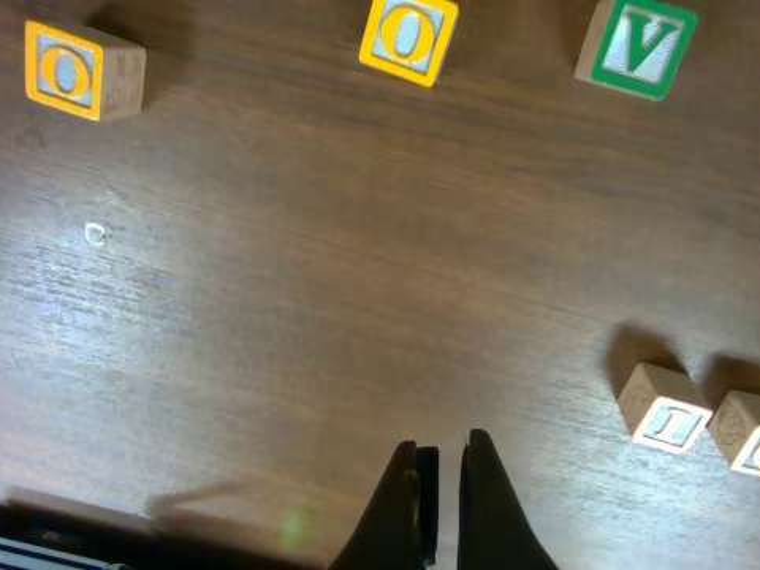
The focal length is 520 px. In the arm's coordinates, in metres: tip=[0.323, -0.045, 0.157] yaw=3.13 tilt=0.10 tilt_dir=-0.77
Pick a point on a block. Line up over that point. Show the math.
Block: pixel (83, 64)
Where the gripper would land: (452, 225)
Offset right in the image ≈ -0.147 m
Offset up in the image ≈ 0.070 m
Image right, in the arm's axes = (cos(yaw), sin(yaw)) = (cos(3.13), sin(3.13)) = (-1.000, 0.012)
Image up, in the arm's axes = (-sin(yaw), cos(yaw)) = (-0.012, -1.000)
Move = offset right × image right + offset up × image up = -0.147 × (-1.000, 0.012) + 0.070 × (-0.012, -1.000) = (0.146, -0.072) m
New position = tip + move = (0.323, -0.045) + (0.146, -0.072) = (0.469, -0.117) m
Distance to move = √(0.146² + (-0.072)²) = 0.163 m
Lined up before the move (within 0.02 m)? 0.163 ≥ 0.02, so no
